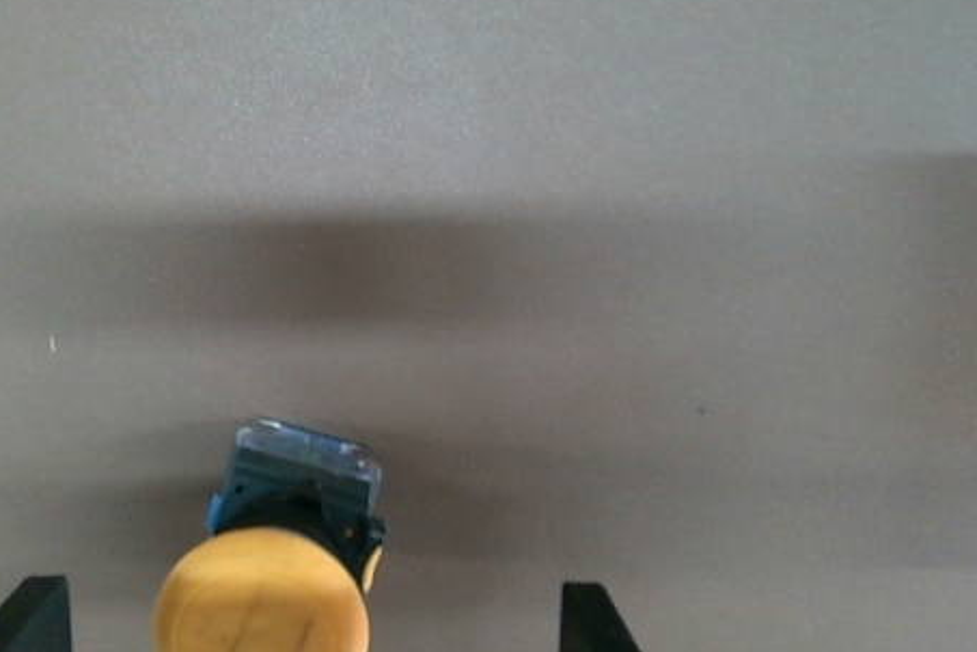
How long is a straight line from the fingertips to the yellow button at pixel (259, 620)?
2.2cm
